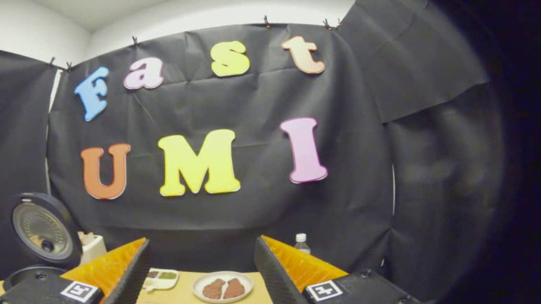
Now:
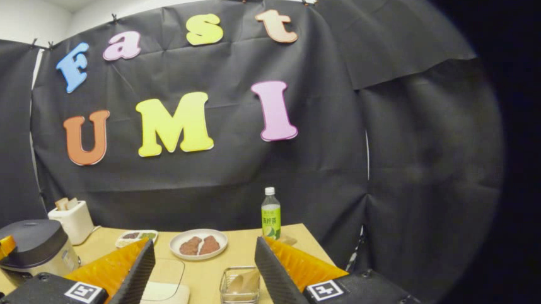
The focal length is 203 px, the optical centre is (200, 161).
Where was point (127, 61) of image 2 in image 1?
[149, 91]
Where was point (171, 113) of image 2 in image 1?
[196, 152]
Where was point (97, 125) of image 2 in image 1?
[117, 159]
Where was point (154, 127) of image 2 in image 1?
[177, 165]
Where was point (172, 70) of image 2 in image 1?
[197, 104]
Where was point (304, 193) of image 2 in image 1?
[330, 232]
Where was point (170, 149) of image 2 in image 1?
[194, 189]
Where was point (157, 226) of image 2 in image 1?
[179, 266]
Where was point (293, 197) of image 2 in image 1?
[319, 236]
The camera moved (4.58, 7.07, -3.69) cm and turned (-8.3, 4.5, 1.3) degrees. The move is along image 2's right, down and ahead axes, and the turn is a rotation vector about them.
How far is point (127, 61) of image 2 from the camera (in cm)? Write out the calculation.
Match in image 1: (149, 91)
Lens distortion: too large to triangulate
Depth ≈ 91.5 cm
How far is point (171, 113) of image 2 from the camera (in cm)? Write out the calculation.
Match in image 1: (196, 152)
Lens distortion: too large to triangulate
Depth ≈ 90.2 cm
